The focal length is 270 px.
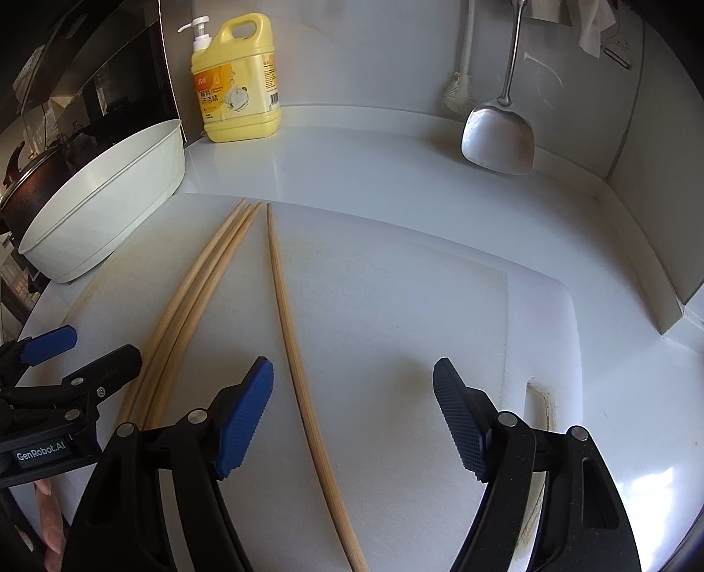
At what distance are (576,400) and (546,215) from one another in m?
0.211

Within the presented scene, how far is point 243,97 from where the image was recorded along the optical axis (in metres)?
0.292

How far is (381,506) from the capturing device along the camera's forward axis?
0.088m

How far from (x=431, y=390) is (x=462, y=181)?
0.772 feet

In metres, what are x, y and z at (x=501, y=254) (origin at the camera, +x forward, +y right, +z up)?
(0.188, 0.116, 0.036)

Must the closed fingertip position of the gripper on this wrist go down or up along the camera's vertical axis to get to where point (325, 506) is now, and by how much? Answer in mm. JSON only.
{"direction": "down", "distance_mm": 49}

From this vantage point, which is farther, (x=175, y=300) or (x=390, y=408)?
(x=175, y=300)

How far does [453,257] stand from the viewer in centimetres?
17.3

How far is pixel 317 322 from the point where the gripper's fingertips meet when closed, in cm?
3.4

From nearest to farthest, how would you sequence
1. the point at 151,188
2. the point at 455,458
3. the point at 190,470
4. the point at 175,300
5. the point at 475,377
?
1. the point at 190,470
2. the point at 455,458
3. the point at 475,377
4. the point at 175,300
5. the point at 151,188

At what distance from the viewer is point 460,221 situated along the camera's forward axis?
21.2 centimetres

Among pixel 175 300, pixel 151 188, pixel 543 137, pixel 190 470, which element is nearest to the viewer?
pixel 190 470

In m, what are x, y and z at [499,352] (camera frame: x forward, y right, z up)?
(0.130, 0.079, -0.028)

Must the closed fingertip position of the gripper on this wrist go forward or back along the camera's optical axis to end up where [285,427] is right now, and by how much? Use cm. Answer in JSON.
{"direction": "back", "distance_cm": 2.1}

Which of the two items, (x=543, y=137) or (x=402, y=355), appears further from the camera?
(x=543, y=137)

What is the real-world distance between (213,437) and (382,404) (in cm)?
7.5

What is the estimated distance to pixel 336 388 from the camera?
0.395 ft

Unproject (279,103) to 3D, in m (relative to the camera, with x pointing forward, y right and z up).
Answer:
(0.364, -0.128, 0.340)

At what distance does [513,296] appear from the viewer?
15.4 centimetres

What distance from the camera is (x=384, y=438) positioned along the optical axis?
10.7 centimetres

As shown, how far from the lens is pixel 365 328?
0.141 meters

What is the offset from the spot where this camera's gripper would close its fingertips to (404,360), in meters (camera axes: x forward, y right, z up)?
(0.000, 0.024, 0.007)

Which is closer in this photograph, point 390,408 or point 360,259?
point 390,408

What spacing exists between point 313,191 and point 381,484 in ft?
0.766

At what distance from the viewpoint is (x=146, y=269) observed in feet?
0.559

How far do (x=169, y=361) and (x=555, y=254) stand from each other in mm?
303

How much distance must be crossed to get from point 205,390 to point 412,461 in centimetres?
10.4
